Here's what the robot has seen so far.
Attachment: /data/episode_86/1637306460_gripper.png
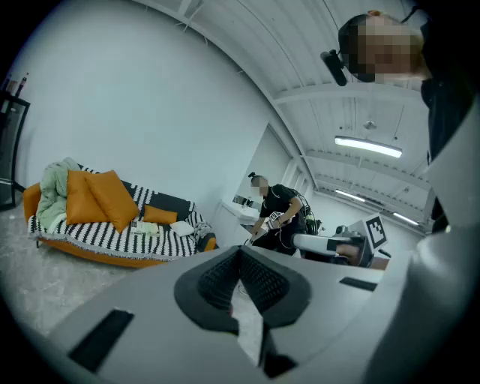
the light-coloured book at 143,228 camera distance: 0.803 m.
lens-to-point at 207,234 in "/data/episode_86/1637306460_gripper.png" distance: 1.065 m.
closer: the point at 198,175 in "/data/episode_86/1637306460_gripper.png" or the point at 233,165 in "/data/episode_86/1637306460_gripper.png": The point at 198,175 in "/data/episode_86/1637306460_gripper.png".
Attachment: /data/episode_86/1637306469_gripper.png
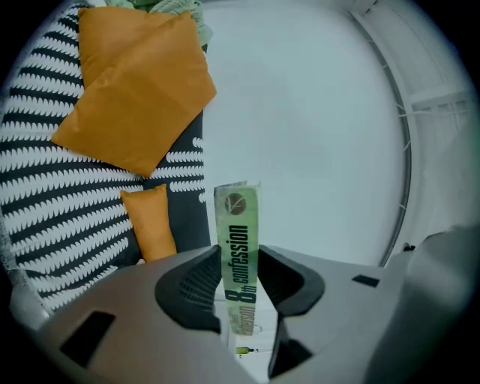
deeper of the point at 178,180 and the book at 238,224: The point at 178,180.
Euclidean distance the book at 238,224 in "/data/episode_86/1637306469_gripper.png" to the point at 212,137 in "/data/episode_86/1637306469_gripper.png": 0.541 m.
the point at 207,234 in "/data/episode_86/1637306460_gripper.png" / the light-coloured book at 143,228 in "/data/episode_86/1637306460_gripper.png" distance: 0.601 m.
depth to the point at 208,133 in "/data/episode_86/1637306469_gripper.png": 0.522 m.
